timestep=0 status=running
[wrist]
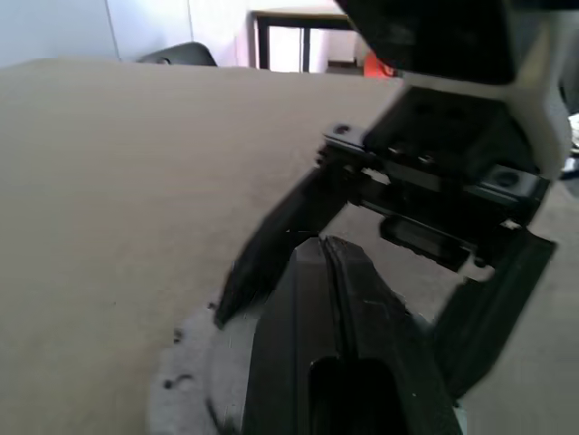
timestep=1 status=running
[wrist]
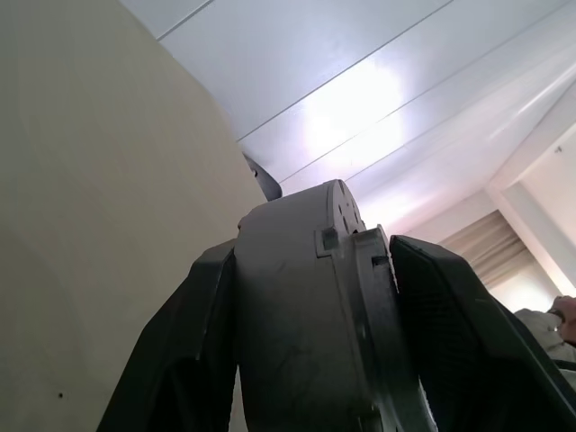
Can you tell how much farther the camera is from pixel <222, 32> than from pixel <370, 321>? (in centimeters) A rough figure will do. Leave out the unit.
56
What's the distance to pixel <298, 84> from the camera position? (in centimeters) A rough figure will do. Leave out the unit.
86
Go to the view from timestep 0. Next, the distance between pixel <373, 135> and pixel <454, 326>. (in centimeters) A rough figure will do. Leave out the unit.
7
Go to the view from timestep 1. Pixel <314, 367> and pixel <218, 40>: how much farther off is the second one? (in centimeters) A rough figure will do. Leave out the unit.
58
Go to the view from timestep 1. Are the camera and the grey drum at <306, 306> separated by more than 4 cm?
yes
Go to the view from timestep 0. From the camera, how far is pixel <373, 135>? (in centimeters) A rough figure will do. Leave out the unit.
13
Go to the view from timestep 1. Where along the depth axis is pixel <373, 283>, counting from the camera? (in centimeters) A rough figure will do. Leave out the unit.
9
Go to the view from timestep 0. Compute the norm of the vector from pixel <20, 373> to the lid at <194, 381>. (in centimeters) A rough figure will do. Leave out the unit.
9
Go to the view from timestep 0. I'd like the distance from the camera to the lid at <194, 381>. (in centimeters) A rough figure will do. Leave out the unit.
12
